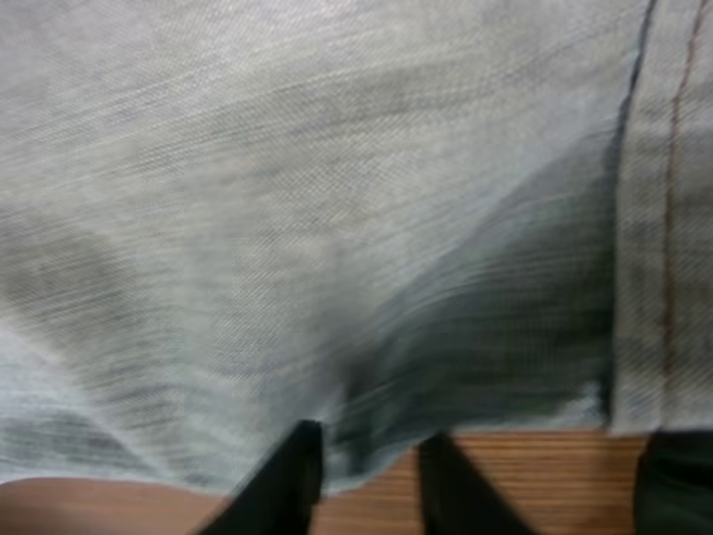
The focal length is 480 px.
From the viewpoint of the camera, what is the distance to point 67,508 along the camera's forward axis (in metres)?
0.238

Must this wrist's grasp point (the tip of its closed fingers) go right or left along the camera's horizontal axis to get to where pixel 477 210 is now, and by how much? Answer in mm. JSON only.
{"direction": "right", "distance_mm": 26}

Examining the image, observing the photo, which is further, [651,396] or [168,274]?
[168,274]

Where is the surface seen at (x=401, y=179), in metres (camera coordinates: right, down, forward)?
(0.011, -0.021, 0.112)

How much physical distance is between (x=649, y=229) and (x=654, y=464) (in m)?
0.074

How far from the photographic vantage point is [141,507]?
22.6cm

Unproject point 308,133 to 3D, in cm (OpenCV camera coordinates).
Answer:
(-1.1, -3.1, 11.1)

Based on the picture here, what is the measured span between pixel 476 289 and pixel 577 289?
0.023 m

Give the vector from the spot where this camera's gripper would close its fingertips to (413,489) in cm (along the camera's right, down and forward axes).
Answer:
(1.9, 5.0, 8.7)

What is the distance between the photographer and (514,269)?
0.114 meters

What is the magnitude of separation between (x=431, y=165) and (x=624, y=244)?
0.149 ft

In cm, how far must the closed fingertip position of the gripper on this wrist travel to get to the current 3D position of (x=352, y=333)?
4.0

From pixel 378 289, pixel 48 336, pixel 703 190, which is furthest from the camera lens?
pixel 48 336

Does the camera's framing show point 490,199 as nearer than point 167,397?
Yes

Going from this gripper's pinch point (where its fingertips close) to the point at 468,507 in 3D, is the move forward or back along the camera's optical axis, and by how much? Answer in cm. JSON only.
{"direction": "back", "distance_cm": 3.5}

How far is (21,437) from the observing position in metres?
0.181

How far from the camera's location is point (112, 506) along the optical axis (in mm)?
229

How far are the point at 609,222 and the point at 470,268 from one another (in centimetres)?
3.3

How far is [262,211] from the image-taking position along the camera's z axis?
0.398 feet

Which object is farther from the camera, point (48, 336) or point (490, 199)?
point (48, 336)

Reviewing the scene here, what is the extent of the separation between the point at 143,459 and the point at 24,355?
0.052 m

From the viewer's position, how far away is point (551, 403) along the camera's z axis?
0.123 meters

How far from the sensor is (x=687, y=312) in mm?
103

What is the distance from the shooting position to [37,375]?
0.161 meters

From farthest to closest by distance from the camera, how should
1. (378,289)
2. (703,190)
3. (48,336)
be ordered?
(48,336)
(378,289)
(703,190)

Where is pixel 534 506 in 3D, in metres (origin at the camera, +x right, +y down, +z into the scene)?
(0.065, 0.088, 0.175)

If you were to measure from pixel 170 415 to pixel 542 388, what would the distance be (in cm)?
11.6
